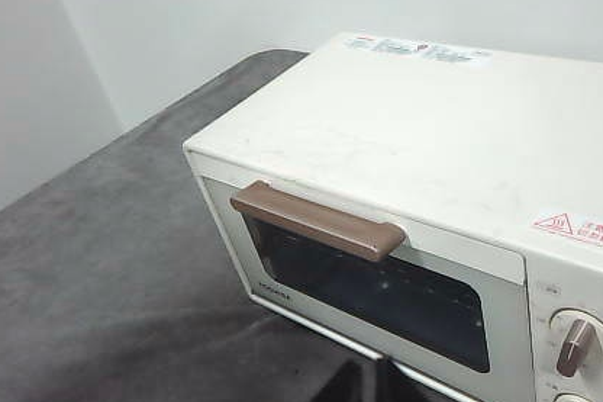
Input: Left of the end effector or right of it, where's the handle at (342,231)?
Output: Left.
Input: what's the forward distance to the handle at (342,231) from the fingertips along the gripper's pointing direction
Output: 267 mm.
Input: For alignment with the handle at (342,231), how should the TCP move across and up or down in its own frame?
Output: 14 mm left, then 78 mm down.
